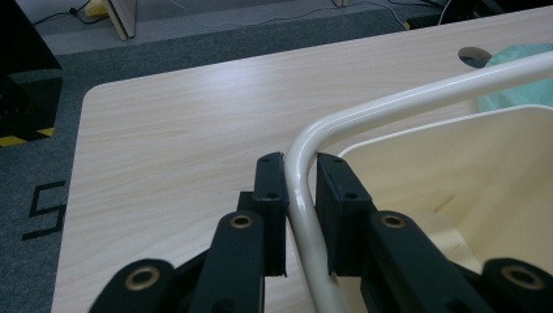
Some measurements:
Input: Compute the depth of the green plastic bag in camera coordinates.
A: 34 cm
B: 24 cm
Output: A
